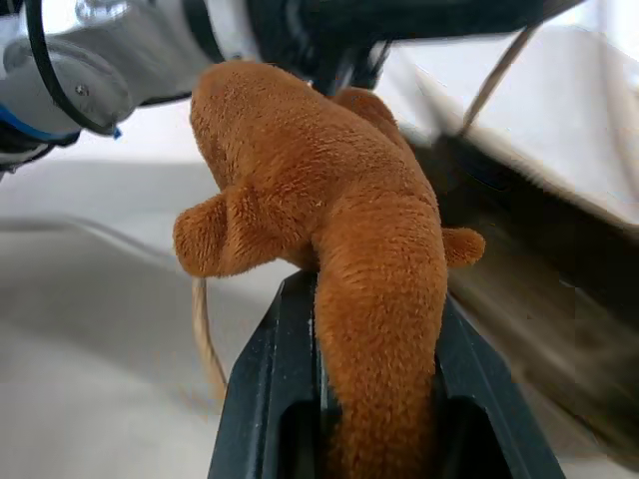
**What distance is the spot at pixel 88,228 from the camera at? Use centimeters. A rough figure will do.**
30

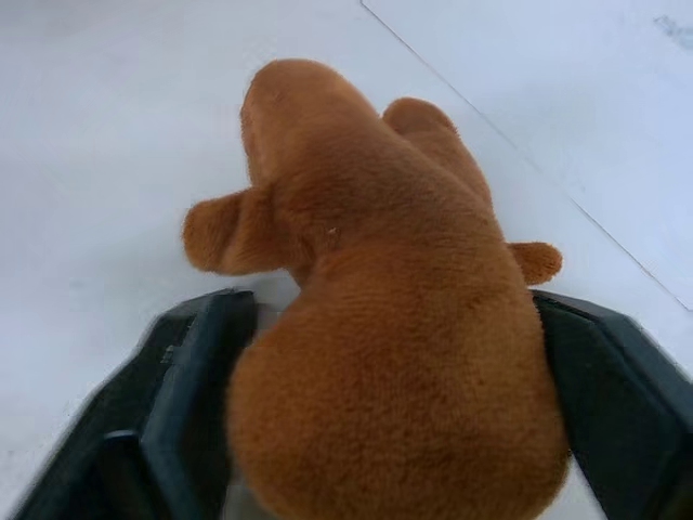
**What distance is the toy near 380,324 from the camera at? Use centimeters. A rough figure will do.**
7

